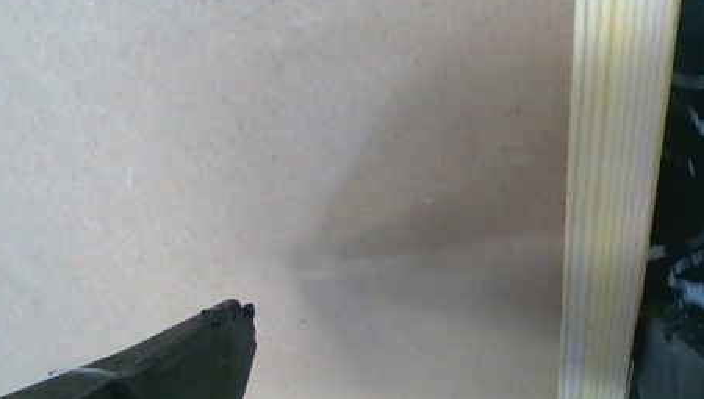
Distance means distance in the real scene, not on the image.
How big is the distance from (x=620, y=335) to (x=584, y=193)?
0.035m

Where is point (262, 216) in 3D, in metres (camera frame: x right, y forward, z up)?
(-0.022, 0.180, -0.005)

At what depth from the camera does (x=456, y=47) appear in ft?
0.423

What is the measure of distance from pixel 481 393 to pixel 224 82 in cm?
10.3

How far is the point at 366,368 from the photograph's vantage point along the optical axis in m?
0.195

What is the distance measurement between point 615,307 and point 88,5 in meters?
0.135

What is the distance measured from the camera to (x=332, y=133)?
156 mm

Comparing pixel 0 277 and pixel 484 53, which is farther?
pixel 0 277

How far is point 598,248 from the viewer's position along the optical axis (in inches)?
5.00

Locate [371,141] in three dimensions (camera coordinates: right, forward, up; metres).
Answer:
(0.005, 0.151, 0.013)

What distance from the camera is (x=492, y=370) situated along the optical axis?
0.174 m

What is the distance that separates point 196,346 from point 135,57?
0.257 feet

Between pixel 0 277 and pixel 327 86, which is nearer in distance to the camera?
pixel 327 86

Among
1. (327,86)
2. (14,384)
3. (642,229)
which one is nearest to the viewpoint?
(642,229)

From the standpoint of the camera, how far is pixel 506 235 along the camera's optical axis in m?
0.148

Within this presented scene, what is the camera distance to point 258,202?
0.178 m

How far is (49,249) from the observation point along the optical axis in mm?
227

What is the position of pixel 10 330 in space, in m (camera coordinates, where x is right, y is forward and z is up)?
(-0.121, 0.267, -0.048)

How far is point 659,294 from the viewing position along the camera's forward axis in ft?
0.458

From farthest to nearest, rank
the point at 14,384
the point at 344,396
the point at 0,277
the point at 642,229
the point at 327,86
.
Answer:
1. the point at 14,384
2. the point at 0,277
3. the point at 344,396
4. the point at 327,86
5. the point at 642,229

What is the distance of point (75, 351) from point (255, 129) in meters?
0.137

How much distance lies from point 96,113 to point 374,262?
0.080 meters

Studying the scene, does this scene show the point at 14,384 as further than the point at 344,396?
Yes
